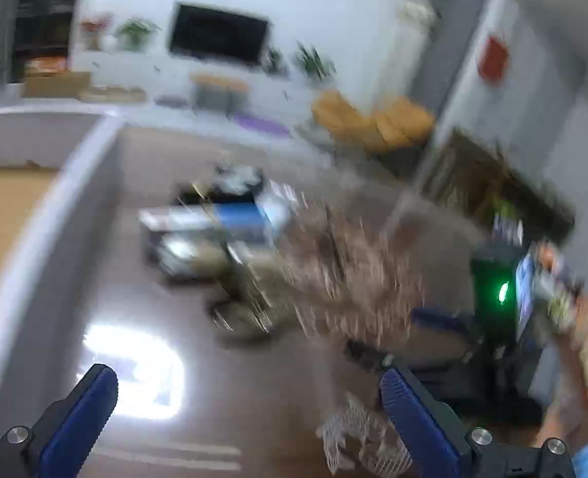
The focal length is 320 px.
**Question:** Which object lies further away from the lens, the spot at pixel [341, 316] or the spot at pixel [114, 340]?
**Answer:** spot at pixel [341, 316]

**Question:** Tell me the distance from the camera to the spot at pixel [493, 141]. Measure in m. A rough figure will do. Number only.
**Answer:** 2.6

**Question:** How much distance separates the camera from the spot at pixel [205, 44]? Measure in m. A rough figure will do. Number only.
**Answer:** 2.6

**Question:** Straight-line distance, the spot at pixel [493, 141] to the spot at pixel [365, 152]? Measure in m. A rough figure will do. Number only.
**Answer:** 1.6

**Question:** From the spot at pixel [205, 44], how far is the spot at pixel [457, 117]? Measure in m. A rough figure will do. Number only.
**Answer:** 2.4

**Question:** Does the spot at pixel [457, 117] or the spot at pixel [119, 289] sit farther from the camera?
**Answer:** spot at pixel [457, 117]

